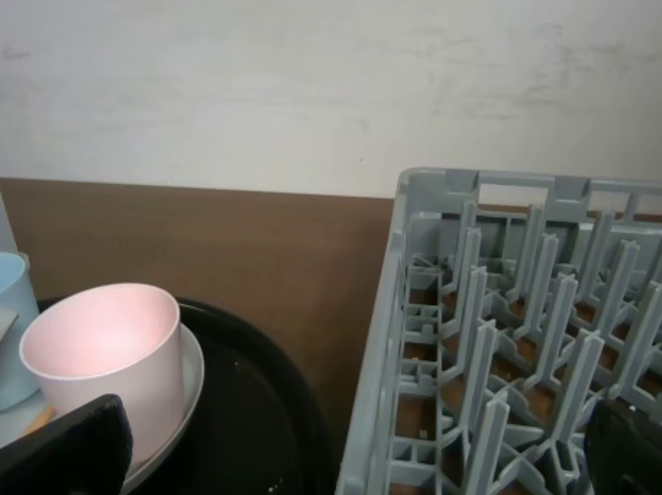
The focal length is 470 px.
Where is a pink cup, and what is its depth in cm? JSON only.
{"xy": [102, 342], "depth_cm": 27.5}
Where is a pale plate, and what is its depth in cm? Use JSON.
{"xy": [12, 421], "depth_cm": 29.6}
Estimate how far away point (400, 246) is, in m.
0.30
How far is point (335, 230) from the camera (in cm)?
54.6
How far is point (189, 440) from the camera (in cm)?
28.5
